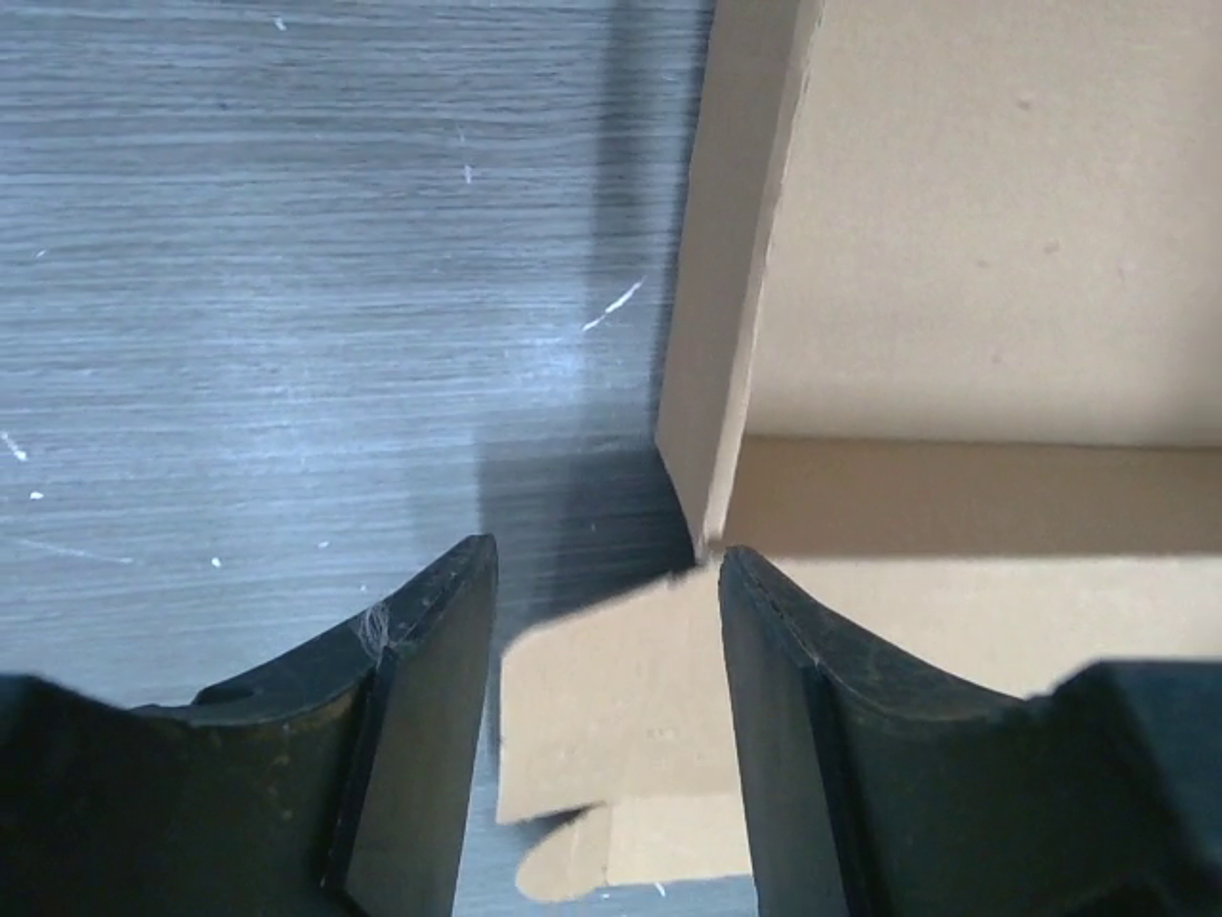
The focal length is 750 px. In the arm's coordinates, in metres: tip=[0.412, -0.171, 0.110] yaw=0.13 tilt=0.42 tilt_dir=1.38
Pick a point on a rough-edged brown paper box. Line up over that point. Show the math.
Rough-edged brown paper box: at (944, 386)
Spot straight below the gripper: (561, 371)
Gap right in the image ≈ 0.130 m
Gap up in the image ≈ -0.010 m
Image right, in the arm's axes = (cos(yaw), sin(yaw)) = (cos(0.13), sin(0.13)) = (0.992, 0.130)
Image up, in the arm's axes = (-sin(yaw), cos(yaw)) = (-0.130, 0.992)
Move = gap right * image right + gap up * image up = 0.130 * (0.992, 0.130) + (-0.010) * (-0.130, 0.992) = (0.130, 0.007) m
Goal = tip + move = (0.412, -0.171) + (0.130, 0.007) = (0.542, -0.164) m
Length of the move = sqrt(0.130^2 + 0.007^2) = 0.130 m
Lined up to begin with (within 0.02 m)? 0.130 >= 0.02, so no
